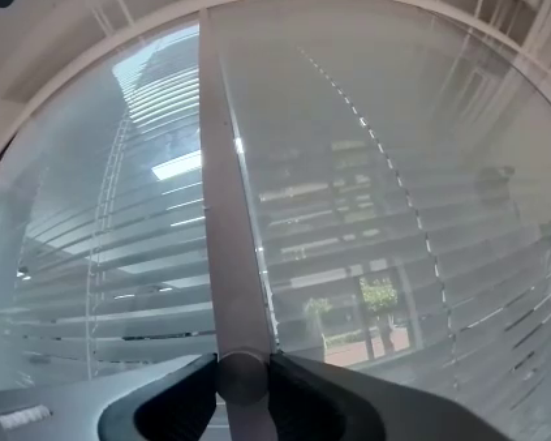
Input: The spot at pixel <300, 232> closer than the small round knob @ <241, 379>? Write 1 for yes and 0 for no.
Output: 0
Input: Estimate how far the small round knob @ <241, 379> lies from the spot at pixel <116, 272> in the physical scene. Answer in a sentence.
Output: The 3D distance between the spot at pixel <116, 272> and the small round knob @ <241, 379> comes to 0.17 metres.
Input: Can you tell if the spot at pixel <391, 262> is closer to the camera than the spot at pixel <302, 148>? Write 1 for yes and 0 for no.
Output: 1
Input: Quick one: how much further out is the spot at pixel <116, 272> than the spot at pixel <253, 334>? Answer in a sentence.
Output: Depth-wise, the spot at pixel <116, 272> exceeds the spot at pixel <253, 334> by 0.06 metres.
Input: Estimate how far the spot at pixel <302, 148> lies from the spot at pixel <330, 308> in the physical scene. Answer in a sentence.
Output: The distance separating the spot at pixel <330, 308> and the spot at pixel <302, 148> is roughly 0.16 metres.
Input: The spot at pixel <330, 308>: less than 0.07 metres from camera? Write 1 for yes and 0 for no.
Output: 0
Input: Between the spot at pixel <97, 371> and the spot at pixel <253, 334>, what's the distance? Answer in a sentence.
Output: Measured point to point, the spot at pixel <97, 371> and the spot at pixel <253, 334> are 0.19 metres apart.
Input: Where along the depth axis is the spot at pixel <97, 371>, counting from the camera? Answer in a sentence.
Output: In this image, the depth of the spot at pixel <97, 371> is roughly 0.11 metres.
